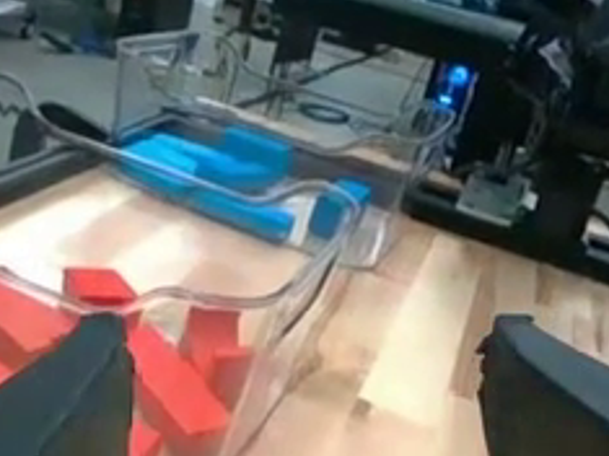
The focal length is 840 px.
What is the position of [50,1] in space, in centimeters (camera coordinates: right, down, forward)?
(-154.2, -137.3, 493.0)

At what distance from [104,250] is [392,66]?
75.6 cm

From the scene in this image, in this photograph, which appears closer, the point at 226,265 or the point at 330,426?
the point at 330,426

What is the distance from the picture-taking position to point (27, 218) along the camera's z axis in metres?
0.556

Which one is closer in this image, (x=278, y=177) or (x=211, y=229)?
(x=211, y=229)

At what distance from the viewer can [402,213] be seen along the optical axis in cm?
76.1

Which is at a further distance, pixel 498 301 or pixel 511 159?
pixel 511 159

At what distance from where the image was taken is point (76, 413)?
0.255 feet

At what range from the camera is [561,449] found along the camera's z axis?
8.7 cm

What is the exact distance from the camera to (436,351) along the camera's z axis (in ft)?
1.755

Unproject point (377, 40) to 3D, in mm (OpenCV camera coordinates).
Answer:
(96, -256, 1151)

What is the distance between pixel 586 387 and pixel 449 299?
53.4 centimetres

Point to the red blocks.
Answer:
(47, 340)

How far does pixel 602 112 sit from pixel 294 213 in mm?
259

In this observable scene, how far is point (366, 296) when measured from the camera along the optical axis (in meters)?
0.583

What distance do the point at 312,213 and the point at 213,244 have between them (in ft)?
0.335

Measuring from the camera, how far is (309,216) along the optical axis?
691mm

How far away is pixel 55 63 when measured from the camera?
4.212 metres
